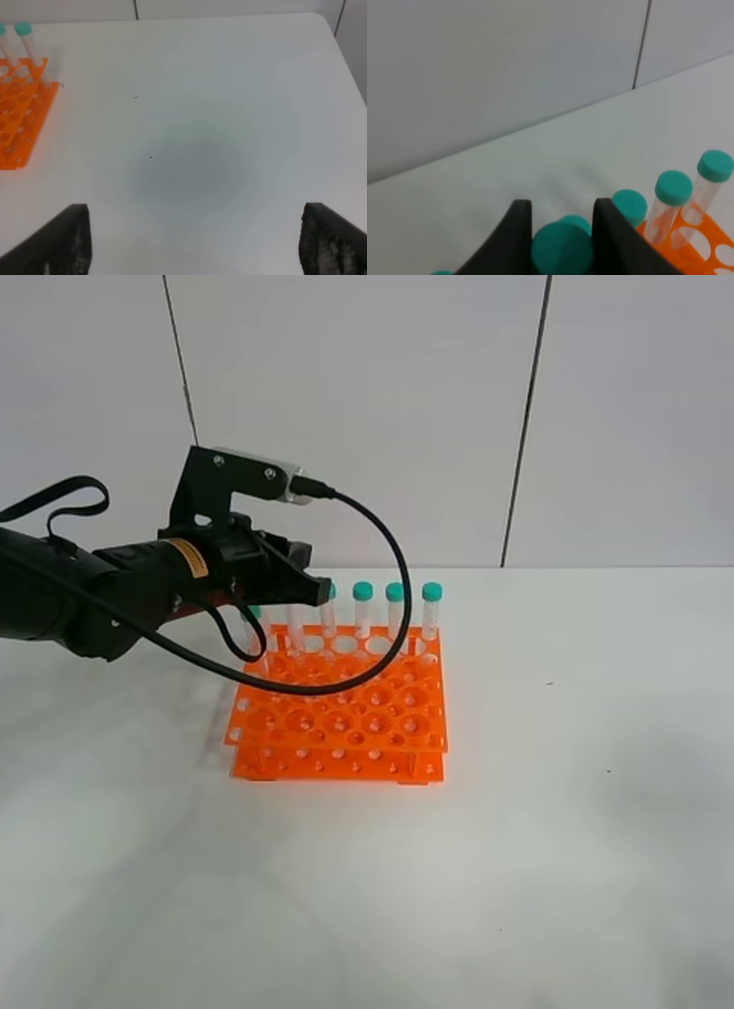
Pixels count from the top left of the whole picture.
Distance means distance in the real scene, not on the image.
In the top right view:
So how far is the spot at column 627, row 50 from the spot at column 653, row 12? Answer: 60 mm
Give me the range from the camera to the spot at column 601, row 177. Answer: 406 mm
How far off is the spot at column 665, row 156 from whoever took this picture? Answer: 441 mm
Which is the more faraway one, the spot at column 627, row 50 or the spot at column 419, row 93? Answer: the spot at column 627, row 50
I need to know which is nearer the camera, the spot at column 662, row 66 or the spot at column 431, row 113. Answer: the spot at column 431, row 113
